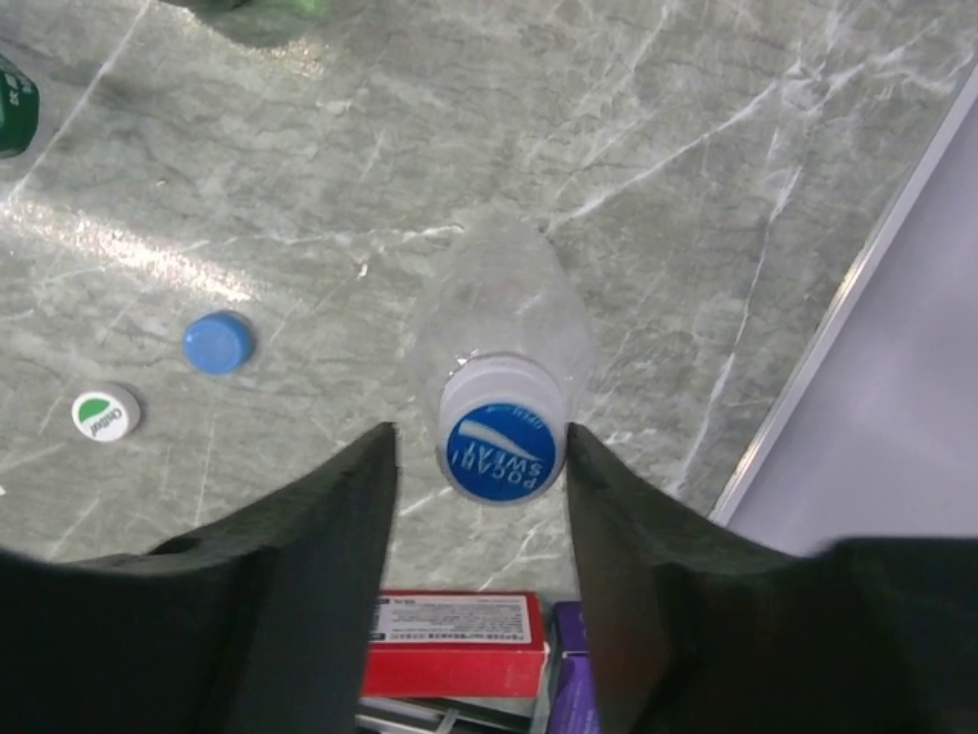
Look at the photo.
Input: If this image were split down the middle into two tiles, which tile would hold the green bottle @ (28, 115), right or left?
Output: left
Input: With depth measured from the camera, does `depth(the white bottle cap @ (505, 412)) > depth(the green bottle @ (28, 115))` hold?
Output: no
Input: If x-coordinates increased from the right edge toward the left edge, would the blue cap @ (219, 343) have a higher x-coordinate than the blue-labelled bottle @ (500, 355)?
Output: yes
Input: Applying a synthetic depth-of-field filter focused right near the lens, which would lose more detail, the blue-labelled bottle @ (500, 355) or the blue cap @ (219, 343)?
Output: the blue cap
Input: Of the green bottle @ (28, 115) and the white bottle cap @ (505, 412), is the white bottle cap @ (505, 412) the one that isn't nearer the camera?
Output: no
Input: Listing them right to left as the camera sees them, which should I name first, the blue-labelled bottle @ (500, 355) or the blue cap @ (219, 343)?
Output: the blue-labelled bottle
